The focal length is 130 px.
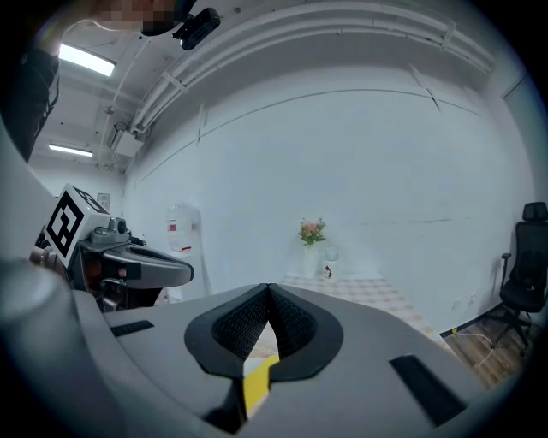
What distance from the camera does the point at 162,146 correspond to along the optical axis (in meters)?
1.527

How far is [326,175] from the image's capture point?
0.773 metres

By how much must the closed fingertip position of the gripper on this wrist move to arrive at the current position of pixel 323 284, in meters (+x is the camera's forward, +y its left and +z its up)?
(0.521, -0.290, -0.303)

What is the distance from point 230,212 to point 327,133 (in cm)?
95.5

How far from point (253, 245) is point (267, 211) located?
0.276 m

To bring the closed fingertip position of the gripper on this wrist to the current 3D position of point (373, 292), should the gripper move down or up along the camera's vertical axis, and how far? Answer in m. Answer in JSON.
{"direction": "down", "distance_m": 0.294}

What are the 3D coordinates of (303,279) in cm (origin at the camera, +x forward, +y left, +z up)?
(71.8, -19.4, -36.2)

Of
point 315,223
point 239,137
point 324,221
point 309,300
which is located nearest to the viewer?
point 309,300

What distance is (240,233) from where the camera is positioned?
3.308 ft

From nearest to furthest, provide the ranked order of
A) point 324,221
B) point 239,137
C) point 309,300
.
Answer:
point 309,300 < point 324,221 < point 239,137

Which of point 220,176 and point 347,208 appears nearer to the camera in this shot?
point 347,208

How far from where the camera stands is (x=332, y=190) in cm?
76.0

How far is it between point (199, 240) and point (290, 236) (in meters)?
0.924

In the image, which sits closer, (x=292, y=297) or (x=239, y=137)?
(x=292, y=297)

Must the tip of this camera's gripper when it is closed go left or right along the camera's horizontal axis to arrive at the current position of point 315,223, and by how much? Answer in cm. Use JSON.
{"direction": "right", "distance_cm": 24.3}

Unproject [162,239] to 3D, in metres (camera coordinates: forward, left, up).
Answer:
(1.431, 1.485, -0.283)

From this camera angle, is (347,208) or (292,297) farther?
(347,208)

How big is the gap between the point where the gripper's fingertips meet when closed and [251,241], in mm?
886

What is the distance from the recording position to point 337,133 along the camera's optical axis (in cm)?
73.9

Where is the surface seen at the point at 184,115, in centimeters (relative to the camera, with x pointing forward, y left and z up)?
(136.3, 127.8, 153.9)

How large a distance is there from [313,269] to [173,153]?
208.3cm

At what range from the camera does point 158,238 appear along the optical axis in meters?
1.475

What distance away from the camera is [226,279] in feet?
3.486

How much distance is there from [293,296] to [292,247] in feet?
2.605

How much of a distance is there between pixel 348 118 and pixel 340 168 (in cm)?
42.2

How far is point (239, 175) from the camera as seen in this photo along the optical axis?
1009mm

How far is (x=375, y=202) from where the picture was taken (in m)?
0.656
